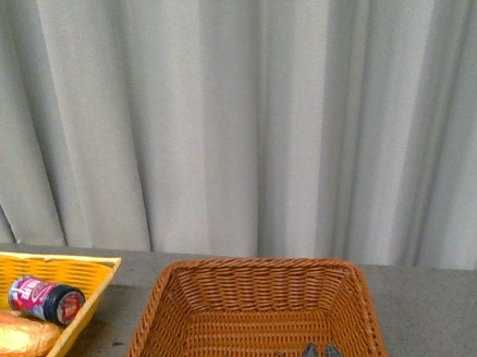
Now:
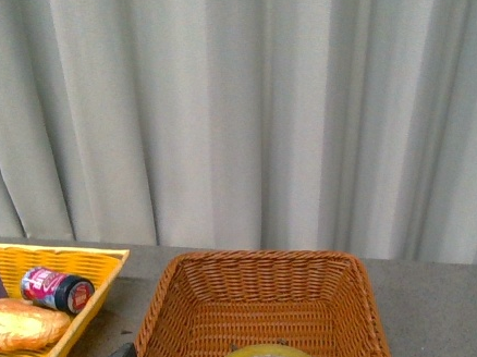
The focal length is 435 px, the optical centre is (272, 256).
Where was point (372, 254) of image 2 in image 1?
[372, 259]
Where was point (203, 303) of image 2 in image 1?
[197, 312]
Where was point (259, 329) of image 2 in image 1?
[255, 340]
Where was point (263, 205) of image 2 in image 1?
[259, 209]
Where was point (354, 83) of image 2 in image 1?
[352, 84]
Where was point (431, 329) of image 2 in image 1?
[432, 338]
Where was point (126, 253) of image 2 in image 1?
[118, 260]
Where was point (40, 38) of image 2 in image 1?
[28, 38]
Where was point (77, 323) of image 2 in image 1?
[67, 336]
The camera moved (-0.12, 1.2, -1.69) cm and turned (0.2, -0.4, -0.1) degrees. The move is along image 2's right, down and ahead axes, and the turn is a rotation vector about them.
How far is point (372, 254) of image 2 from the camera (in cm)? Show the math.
In image 1: (372, 259)
Lens distortion: small
With the camera's turn undone = (372, 259) rotated by (-0.2, 0.4, 0.1) degrees = (375, 261)
Disparity in y = 261 − 254 = 7 px, too small to triangulate
Estimated depth ≈ 71.1 cm
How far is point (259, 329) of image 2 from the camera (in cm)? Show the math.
In image 1: (255, 340)
Lens distortion: small
With the camera's turn undone = (255, 340) rotated by (-0.2, 0.4, 0.1) degrees = (258, 342)
Disparity in y = 342 − 329 = 13 px
Pixels from centre = 342 − 256 = 86 px
Depth = (focal length × move down − pixels from centre × move ahead) ÷ disparity = (435 × 1.2 − 86 × (-1.69)) ÷ 13 = (522 − (-145.34)) ÷ 13 = 667.34 ÷ 13 = 51.3 cm
